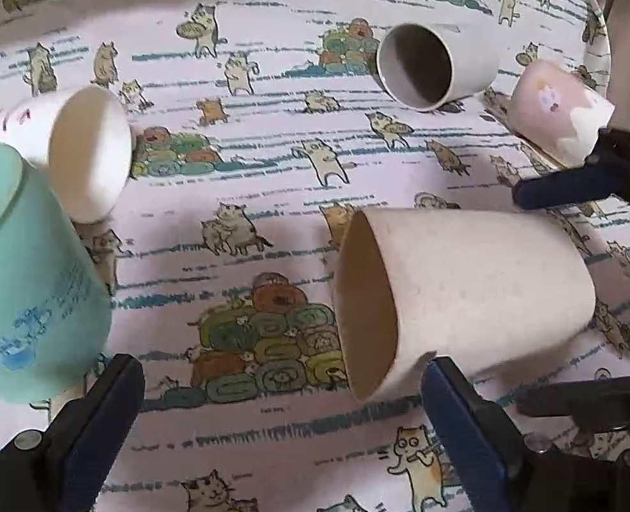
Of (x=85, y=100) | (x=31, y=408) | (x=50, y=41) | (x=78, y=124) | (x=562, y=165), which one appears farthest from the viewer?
(x=562, y=165)

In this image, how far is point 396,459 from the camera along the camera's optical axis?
15.0cm

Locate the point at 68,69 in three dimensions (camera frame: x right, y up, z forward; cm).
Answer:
(-21.8, 17.0, 27.3)

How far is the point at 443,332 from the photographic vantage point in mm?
120

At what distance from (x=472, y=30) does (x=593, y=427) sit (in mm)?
357

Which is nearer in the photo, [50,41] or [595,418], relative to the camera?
[595,418]

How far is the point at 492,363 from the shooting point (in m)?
0.137

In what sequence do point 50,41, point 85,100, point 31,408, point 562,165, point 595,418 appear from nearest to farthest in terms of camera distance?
point 595,418
point 31,408
point 85,100
point 50,41
point 562,165

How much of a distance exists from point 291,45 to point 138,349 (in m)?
0.306

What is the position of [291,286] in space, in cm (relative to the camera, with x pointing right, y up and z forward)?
(-1.2, -1.6, 19.9)

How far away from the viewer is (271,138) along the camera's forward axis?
279 millimetres

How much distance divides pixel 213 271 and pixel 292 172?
92 millimetres

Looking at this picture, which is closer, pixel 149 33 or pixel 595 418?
pixel 595 418

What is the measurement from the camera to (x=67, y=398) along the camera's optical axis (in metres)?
0.143

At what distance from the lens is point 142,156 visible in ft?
0.800

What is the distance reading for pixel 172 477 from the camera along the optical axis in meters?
0.133

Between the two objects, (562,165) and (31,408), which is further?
(562,165)

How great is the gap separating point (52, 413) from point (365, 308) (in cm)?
15.1

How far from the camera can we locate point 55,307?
124 millimetres

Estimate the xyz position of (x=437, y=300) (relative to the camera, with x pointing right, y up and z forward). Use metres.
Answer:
(0.039, -0.014, 0.122)

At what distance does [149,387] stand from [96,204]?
0.120 metres

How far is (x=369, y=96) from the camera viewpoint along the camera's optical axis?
0.341 meters

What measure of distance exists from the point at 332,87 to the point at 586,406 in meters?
0.325
